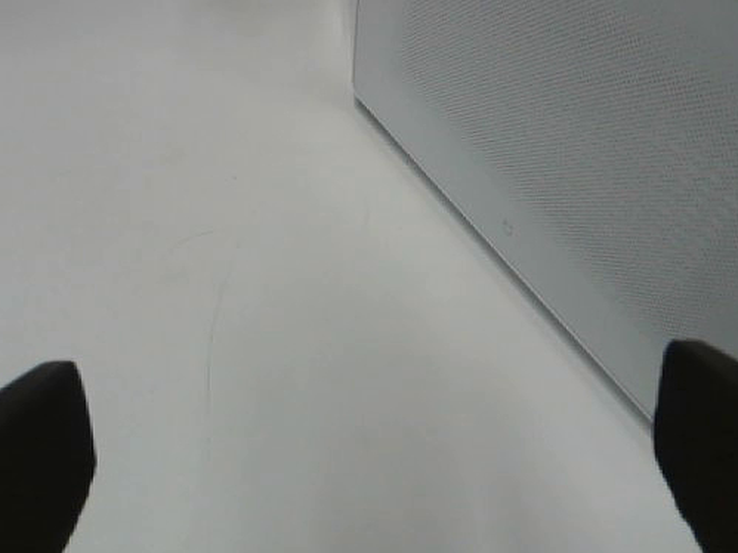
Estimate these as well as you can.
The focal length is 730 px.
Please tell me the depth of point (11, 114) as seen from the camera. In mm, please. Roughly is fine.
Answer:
530
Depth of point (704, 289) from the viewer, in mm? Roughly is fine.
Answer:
323
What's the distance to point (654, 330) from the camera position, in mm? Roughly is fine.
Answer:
364
